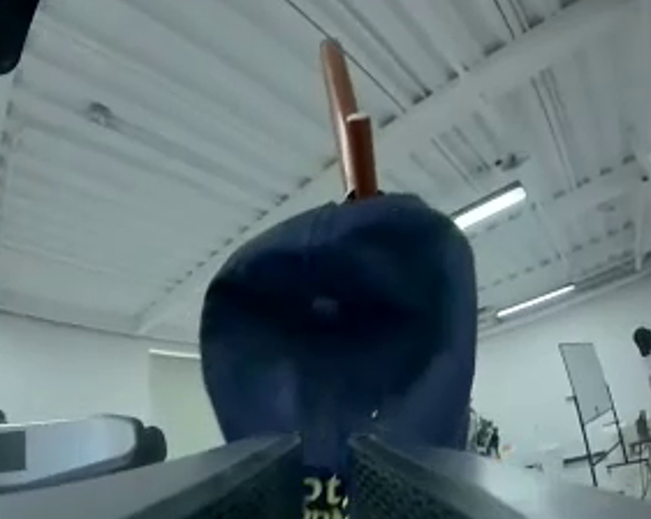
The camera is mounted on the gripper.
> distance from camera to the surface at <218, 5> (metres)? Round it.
Looks like 1.4 metres.
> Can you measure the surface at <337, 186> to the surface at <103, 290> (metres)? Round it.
Around 3.1 metres, point to point.
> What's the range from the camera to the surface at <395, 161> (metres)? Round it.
2.2 metres from the camera.
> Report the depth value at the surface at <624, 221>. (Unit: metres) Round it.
Depth: 3.6 metres.
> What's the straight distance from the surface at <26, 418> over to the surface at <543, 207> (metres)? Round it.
Best guess: 6.2 metres.
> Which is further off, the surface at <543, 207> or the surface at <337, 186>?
It would be the surface at <543, 207>.
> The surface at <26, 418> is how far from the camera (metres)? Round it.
Depth: 3.1 metres.
